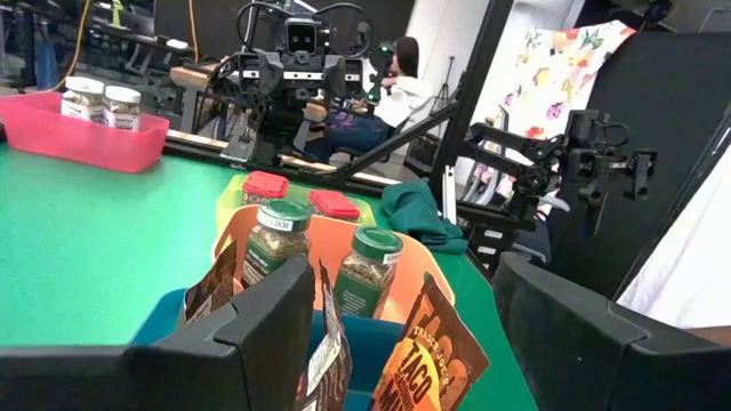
[request] Now determine: pixel (125, 130) or pixel (306, 309), which is farther from the camera?
[reply] Pixel (125, 130)
[request] How far is pixel (290, 301) from where the picture was taken?
[reply] ~8.0 cm
[request] Looking at this photo, is pixel (265, 151) farther from the camera than pixel (121, 105)?
[reply] Yes
[request] What distance is pixel (45, 250) from the camera at?
[reply] ~39.7 cm
